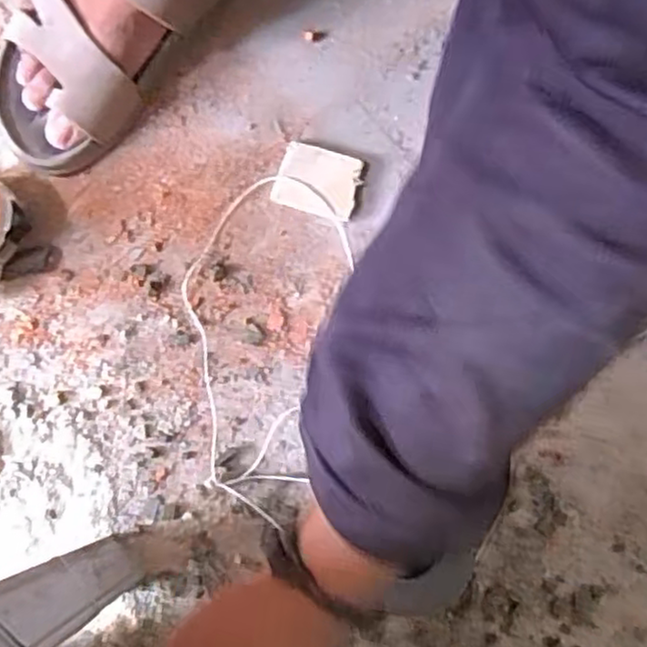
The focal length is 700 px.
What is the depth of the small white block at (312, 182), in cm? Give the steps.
Edges: (277, 169), (358, 194)
True size ~ 5.9 cm
Apparent size = sqrt((358 - 277)**2 + (194 - 169)**2) = 85 px
Distance from the camera = focal length * true size / apparent size = 700 * 5.9 / 85 = 48.6 cm
